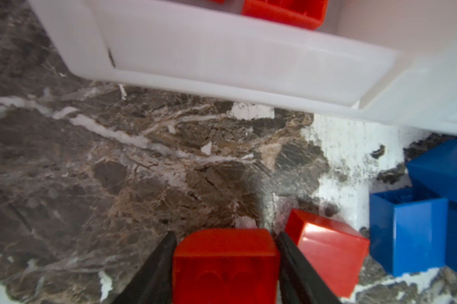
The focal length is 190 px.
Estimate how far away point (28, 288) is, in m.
0.101
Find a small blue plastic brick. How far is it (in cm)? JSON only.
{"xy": [408, 212], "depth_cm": 10.1}
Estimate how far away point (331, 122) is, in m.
0.108
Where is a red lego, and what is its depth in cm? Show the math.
Position in the image: (225, 268)
Opposite edges: (172, 266), (279, 266)
Size in pixels = 279 - 172 = 107 px
True size ≈ 4.7 cm
Distance = focal length × true size / size in pixels = 190 × 4.7 / 107 = 8.3 cm
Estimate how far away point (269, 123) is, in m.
0.105
